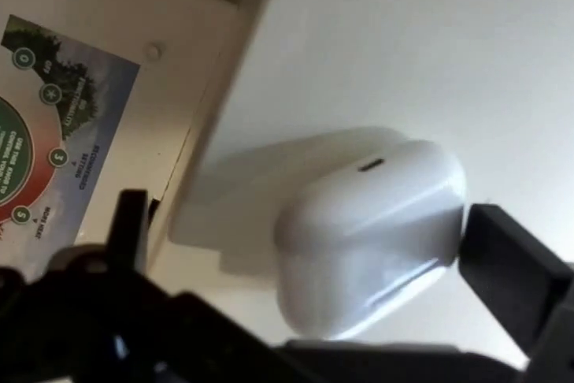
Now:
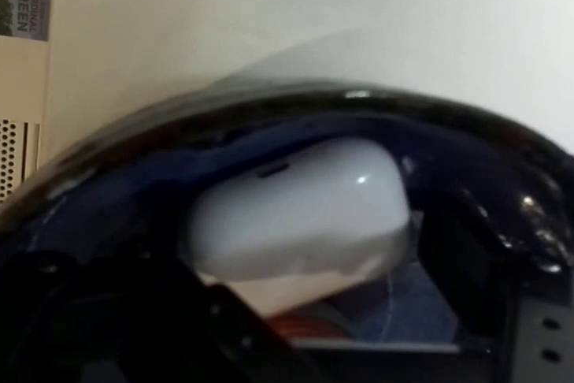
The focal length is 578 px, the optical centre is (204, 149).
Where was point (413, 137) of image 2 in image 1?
out of view
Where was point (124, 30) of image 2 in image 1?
out of view
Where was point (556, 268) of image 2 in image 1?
on the gripper
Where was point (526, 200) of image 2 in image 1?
out of view
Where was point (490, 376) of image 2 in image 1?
on the gripper
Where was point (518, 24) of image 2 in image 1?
out of view
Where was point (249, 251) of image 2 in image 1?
out of view
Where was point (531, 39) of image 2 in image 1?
out of view
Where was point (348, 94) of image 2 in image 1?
out of view
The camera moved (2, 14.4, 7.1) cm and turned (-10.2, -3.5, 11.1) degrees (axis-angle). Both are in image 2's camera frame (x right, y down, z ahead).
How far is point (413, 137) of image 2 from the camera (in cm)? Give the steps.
In image 1: out of view, so can't triangulate
Depth by eye: about 14.3 cm
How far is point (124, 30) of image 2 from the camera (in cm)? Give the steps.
In image 1: out of view, so can't triangulate
Depth by eye: about 15.4 cm
